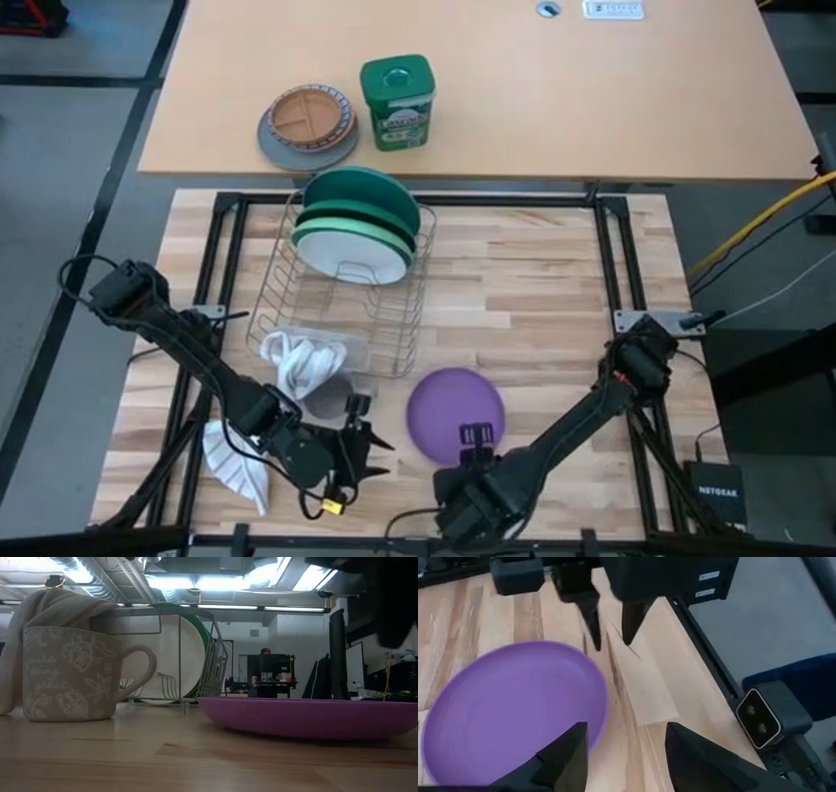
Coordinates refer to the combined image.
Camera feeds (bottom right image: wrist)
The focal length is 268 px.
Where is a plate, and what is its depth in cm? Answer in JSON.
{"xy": [515, 720], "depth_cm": 29.0}
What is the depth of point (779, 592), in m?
1.410
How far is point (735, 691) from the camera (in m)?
0.282
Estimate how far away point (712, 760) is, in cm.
7.1
